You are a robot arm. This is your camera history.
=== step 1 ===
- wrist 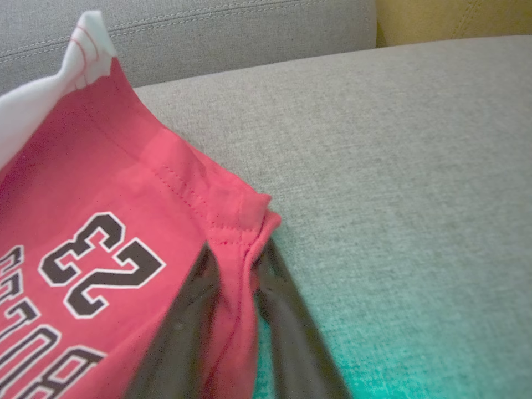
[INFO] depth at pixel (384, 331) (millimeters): 83
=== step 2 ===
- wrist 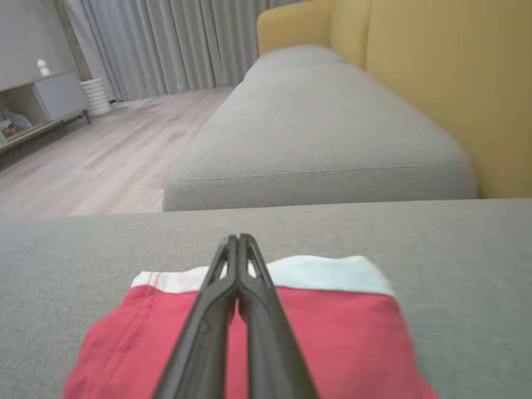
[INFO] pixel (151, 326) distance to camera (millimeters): 135
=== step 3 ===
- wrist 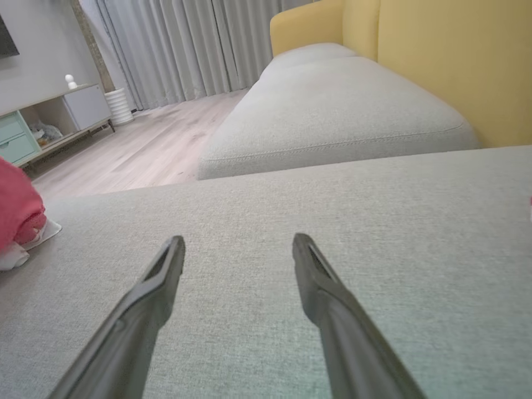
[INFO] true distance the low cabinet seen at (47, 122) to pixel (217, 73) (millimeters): 1972
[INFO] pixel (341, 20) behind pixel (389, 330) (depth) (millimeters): 2186
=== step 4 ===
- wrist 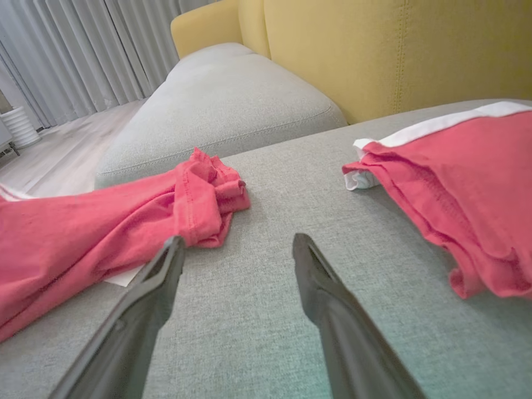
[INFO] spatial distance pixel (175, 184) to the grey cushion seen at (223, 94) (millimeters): 547
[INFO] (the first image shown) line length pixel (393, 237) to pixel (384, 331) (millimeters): 33
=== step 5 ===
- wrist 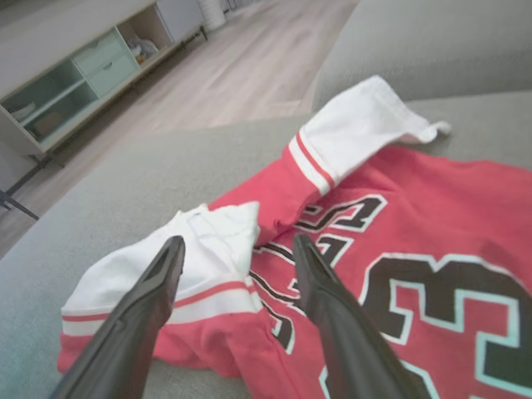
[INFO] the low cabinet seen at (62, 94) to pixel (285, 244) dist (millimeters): 2185
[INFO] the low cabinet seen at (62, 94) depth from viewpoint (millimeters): 1722
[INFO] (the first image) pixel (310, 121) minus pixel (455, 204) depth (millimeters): 26
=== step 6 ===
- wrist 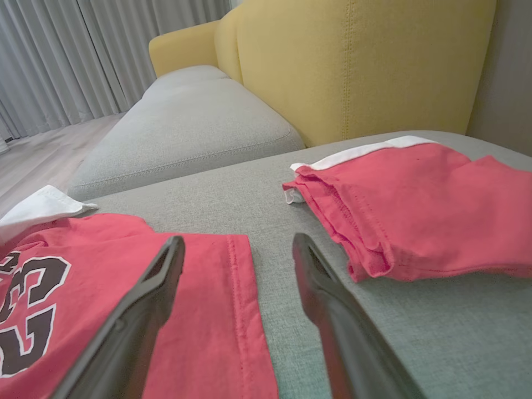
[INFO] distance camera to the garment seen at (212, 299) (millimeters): 167
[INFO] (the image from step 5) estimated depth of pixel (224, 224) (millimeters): 156
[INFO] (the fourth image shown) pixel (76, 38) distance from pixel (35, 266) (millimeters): 3755
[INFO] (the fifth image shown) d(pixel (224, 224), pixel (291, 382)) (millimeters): 86
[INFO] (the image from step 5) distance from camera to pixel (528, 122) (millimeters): 210
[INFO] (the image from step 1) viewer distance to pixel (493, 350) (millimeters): 82
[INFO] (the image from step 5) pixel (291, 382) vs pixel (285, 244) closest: pixel (291, 382)
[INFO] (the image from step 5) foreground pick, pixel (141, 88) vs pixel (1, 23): pixel (1, 23)
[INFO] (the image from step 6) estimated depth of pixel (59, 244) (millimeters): 227
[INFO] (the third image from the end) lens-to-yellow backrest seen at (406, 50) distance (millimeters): 463
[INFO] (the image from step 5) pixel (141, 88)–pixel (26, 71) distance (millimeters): 854
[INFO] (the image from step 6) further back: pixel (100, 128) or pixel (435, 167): pixel (100, 128)
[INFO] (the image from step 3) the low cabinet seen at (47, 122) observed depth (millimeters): 2305
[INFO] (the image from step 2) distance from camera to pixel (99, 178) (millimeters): 1400
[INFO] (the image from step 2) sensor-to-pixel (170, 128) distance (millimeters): 2065
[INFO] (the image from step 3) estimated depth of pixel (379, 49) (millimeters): 1317
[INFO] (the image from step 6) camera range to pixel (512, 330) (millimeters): 154
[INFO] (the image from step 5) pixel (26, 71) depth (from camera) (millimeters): 1657
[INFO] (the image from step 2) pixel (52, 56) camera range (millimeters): 2535
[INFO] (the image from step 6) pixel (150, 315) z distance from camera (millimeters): 70
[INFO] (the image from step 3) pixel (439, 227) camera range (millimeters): 215
